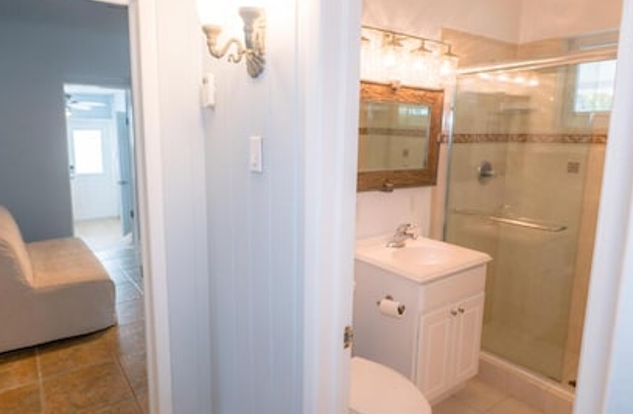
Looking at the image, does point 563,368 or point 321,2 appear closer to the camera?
point 321,2

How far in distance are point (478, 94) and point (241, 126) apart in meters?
1.76

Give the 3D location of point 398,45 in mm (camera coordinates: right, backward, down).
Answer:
(430, -2191, -880)

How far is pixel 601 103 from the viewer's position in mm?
2317

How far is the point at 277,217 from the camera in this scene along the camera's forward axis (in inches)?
50.6

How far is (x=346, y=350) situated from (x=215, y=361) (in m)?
0.85

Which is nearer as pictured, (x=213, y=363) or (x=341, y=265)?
(x=341, y=265)

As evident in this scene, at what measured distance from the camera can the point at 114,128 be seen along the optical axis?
7.20 meters

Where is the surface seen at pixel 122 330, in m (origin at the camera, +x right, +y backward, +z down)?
(-1.51, -2.93, 0.95)

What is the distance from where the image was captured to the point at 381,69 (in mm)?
2159

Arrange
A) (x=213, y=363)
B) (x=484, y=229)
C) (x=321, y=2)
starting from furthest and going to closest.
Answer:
(x=484, y=229), (x=213, y=363), (x=321, y=2)

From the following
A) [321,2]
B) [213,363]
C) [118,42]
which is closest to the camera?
[321,2]

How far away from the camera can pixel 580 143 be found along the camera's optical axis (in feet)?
7.96

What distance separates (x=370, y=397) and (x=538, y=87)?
2.01 metres

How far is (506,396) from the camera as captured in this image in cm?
251

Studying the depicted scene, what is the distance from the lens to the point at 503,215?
271 centimetres

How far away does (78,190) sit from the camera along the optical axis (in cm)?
699

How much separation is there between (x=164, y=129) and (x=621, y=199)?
4.68 ft

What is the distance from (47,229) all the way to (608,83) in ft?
16.4

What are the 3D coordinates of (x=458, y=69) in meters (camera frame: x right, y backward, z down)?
(0.85, -2.53, -0.85)

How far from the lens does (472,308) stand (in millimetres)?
2245

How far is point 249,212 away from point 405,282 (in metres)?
0.91

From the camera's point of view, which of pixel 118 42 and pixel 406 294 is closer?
pixel 406 294
